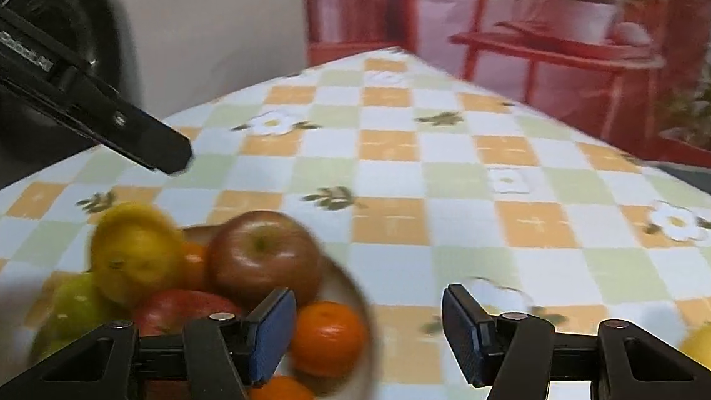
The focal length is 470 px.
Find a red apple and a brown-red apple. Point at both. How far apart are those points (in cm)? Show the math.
Red apple: at (172, 309), depth ~ 18.7 cm
Brown-red apple: at (266, 262), depth ~ 22.5 cm
Difference across the image ~ 3.9 cm
Depth difference = 22.5 - 18.7 = 3.8 cm
Distance = sqrt(difference across the image**2 + depth difference**2) = sqrt(3.9**2 + 3.8**2) = 5.4 cm
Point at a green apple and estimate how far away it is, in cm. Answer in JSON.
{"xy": [72, 312], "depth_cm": 20.7}
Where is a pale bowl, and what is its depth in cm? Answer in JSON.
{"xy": [361, 305], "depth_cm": 24.0}
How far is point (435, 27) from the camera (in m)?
0.823
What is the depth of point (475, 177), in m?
0.387
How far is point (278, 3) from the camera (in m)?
1.104
